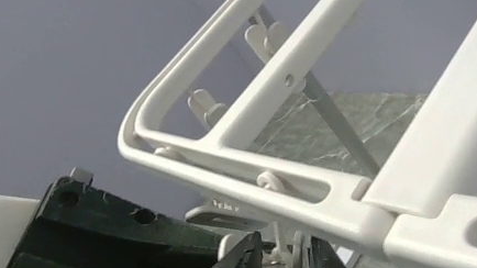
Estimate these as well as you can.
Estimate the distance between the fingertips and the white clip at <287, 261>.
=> 1.6 centimeters.
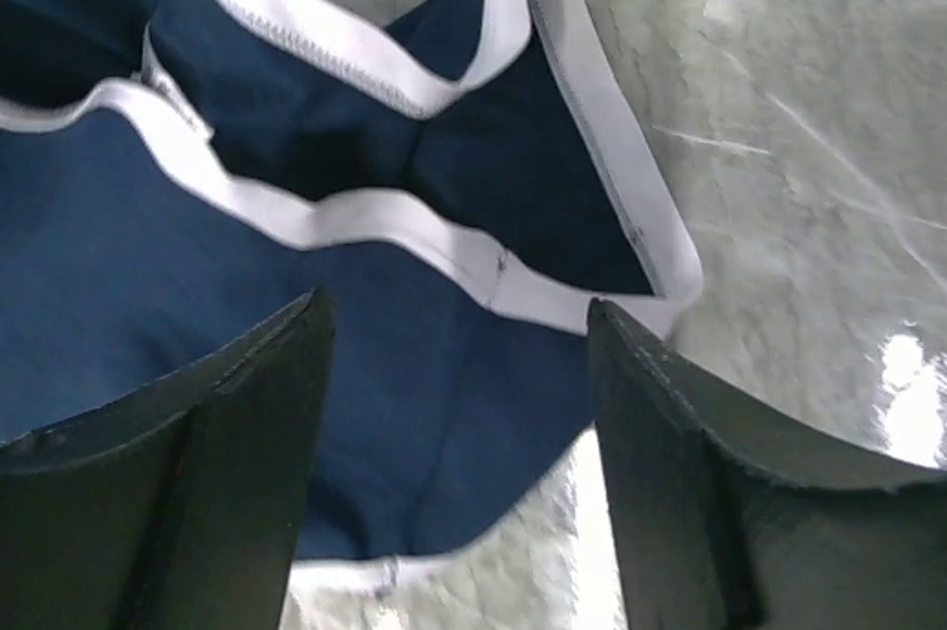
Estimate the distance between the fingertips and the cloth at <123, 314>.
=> 13.0 centimeters.
